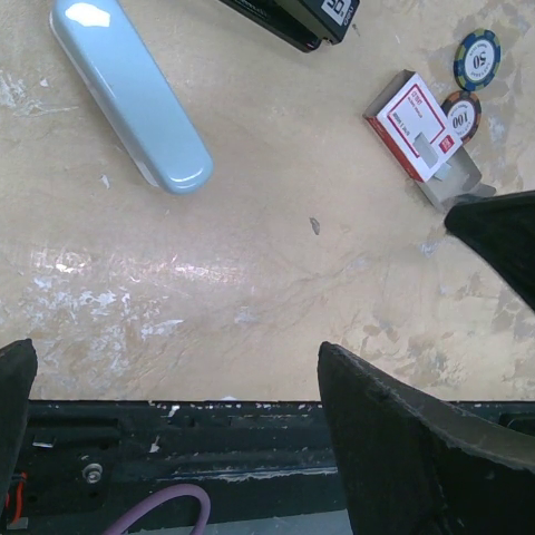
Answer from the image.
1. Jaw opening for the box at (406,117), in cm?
Approx. 4.1 cm.
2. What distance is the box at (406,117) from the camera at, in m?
Approx. 0.308 m.
